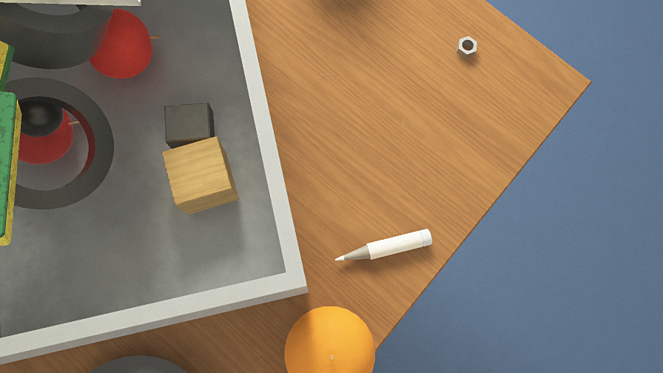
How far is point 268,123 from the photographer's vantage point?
1.041ft

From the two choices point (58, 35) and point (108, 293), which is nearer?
point (58, 35)

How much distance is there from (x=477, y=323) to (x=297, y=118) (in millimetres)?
790

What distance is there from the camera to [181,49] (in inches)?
22.01

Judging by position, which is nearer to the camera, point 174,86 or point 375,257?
point 375,257

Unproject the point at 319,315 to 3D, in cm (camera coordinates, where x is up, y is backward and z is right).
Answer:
(-11.2, -45.0, -1.1)

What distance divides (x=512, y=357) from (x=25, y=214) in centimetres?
99.5

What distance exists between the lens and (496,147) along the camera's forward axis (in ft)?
1.811

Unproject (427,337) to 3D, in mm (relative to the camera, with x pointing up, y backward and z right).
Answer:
(-331, -1136, 209)

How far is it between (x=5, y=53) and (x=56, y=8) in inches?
8.67

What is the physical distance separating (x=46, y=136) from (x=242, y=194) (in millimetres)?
187

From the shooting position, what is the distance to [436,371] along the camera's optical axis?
1.122 m

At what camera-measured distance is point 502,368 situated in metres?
1.128

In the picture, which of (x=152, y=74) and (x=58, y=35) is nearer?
(x=58, y=35)

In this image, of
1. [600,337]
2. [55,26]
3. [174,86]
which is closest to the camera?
[55,26]

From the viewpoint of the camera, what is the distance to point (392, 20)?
580 millimetres

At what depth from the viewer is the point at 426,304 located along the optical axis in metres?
1.152

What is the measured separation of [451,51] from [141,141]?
34.6cm

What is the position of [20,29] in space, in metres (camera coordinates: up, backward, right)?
(0.119, -0.396, -0.237)

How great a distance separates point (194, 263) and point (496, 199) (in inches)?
12.32

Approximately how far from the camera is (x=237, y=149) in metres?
0.538

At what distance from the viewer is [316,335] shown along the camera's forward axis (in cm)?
43.5

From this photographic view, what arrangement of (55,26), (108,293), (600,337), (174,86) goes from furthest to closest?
(600,337)
(174,86)
(108,293)
(55,26)
